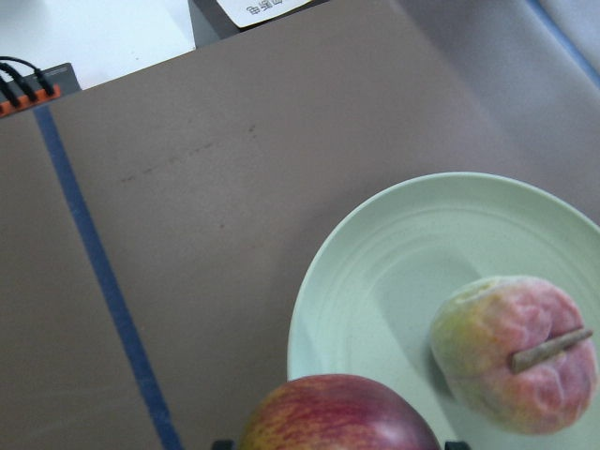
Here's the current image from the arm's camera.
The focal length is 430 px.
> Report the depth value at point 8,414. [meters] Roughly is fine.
0.23 meters
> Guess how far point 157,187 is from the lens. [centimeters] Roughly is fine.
29 centimeters
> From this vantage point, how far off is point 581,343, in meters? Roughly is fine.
0.21 meters
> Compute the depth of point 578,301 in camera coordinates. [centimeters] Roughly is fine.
28 centimeters
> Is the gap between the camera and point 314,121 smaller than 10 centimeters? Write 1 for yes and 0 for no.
0
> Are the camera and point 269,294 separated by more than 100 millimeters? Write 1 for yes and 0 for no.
1
